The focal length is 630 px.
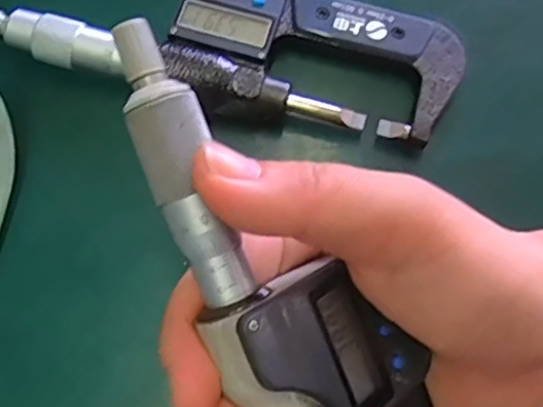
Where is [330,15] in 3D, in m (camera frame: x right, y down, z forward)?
(0.023, -0.073, 0.244)

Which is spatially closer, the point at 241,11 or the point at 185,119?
the point at 185,119

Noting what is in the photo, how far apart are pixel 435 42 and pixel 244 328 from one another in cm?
15.1

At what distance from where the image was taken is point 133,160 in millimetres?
250

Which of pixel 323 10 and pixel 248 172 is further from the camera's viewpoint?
pixel 323 10

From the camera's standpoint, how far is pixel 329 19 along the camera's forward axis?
24.4 centimetres

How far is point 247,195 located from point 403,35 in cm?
13.2

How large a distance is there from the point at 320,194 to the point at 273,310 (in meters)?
0.030

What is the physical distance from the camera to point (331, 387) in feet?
0.513

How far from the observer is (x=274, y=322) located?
0.149m

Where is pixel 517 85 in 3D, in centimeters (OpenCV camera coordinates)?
(9.9, -4.8, 25.7)

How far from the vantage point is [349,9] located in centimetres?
24.5

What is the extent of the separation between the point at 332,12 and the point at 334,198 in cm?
12.4

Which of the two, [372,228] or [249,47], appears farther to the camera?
[249,47]

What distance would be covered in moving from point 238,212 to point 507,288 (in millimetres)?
67

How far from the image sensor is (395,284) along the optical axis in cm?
15.4

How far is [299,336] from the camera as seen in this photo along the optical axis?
6.03 inches

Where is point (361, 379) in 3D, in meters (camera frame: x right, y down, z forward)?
(0.024, 0.047, 0.170)

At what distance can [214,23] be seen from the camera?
238mm

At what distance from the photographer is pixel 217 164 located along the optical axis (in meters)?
0.140

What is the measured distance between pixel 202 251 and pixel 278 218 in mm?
22
